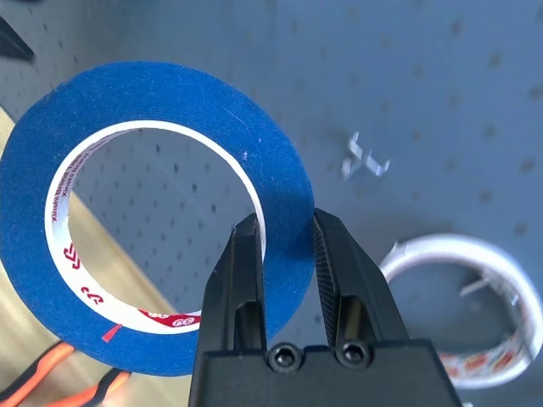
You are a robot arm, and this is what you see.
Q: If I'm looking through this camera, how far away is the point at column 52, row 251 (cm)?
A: 13.7 centimeters
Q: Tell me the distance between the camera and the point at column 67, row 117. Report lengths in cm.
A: 12.2 centimeters
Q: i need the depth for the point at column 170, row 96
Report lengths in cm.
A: 12.2 centimeters
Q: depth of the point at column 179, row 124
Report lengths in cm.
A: 12.5 centimeters
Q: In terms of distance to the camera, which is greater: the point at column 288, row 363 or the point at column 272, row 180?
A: the point at column 272, row 180
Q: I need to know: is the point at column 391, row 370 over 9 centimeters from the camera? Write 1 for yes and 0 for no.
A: 0
